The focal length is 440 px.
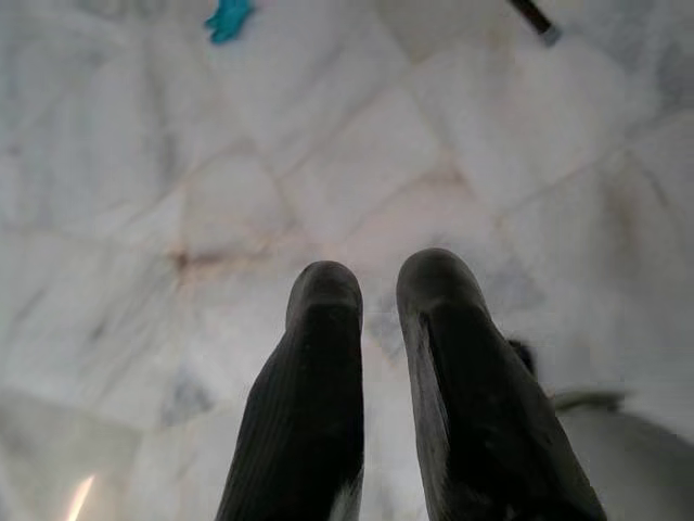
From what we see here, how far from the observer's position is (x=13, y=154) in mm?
898

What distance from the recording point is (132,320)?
809mm

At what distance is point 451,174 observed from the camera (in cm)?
66.4

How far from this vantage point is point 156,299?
79.6 centimetres

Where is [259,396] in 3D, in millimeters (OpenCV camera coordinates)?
(-13, 19, 63)

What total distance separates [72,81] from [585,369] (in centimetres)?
104.9

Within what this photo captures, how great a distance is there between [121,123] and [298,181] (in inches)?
15.53

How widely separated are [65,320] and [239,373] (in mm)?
391

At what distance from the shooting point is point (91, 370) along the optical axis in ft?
2.721

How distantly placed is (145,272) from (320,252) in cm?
34.4

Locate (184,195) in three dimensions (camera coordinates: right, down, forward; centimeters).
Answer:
(-30.4, -11.9, 79.6)

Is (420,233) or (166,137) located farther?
(166,137)

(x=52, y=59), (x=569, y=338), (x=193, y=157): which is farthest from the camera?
(x=52, y=59)

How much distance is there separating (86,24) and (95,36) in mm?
37

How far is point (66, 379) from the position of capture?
0.844 meters

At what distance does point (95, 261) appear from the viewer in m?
0.838

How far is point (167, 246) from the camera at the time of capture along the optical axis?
79.7 cm

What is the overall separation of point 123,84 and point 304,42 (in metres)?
0.371

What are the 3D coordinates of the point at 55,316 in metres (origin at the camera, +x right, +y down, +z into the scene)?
(-0.581, 0.107, 0.856)

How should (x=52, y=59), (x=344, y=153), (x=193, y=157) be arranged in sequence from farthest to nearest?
(x=52, y=59) > (x=193, y=157) > (x=344, y=153)

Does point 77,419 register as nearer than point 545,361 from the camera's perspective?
No

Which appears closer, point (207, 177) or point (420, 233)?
point (420, 233)

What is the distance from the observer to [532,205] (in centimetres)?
63.4
